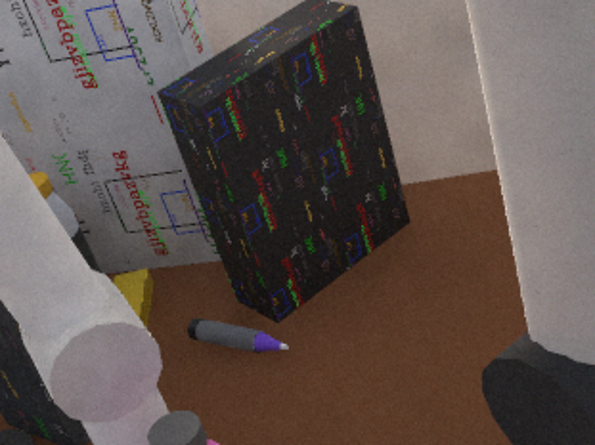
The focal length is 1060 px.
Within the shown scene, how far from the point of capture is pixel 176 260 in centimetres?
98.6

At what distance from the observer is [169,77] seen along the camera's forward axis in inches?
34.34

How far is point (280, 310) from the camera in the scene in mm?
874

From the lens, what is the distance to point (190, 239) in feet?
3.177

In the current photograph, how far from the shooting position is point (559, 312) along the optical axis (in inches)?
20.03

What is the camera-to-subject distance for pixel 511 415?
1.857ft

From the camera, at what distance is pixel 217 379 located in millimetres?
839

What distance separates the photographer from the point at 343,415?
2.517ft

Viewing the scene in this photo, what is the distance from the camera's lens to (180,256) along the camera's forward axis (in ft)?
3.223
